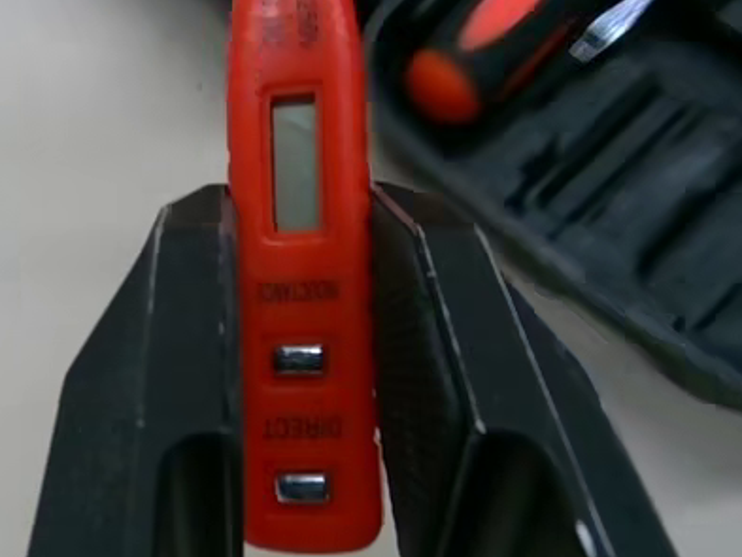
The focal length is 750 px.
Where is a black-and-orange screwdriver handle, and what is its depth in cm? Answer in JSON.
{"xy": [293, 46], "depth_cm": 8.8}
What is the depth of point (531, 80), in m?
0.199
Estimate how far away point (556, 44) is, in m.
0.199
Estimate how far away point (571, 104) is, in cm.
19.6
